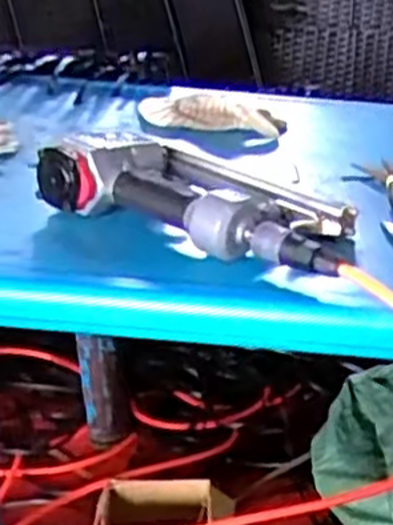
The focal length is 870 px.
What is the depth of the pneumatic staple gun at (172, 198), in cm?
74.7
